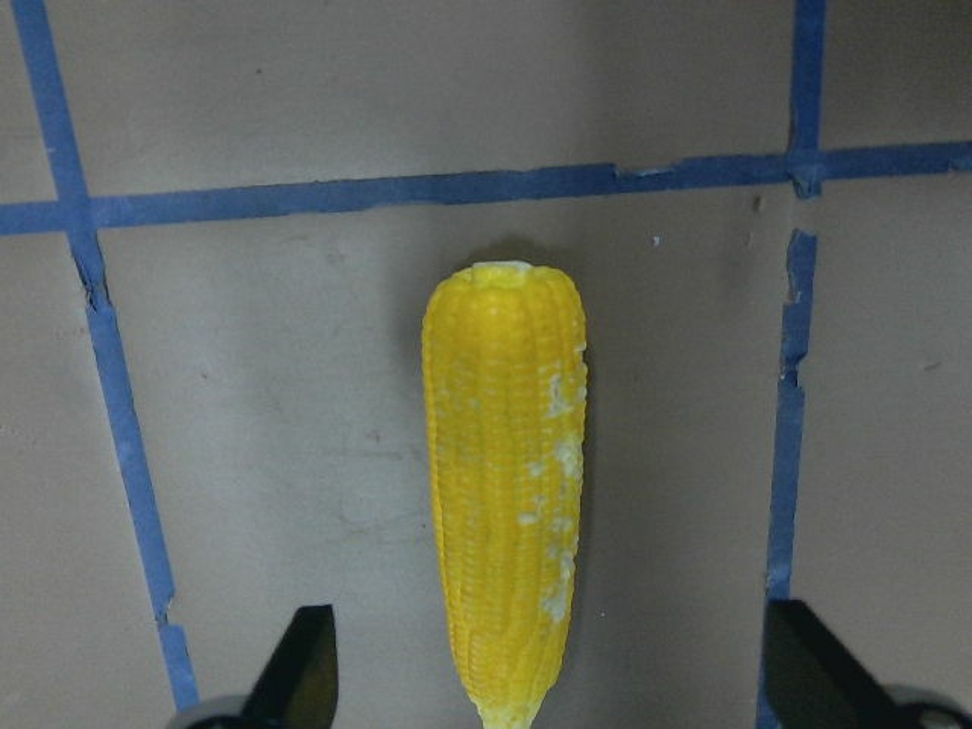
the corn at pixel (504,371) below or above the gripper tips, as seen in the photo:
above
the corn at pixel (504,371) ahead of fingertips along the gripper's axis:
5 cm
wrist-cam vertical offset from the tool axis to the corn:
up by 5 cm
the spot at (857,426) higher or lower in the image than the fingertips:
higher
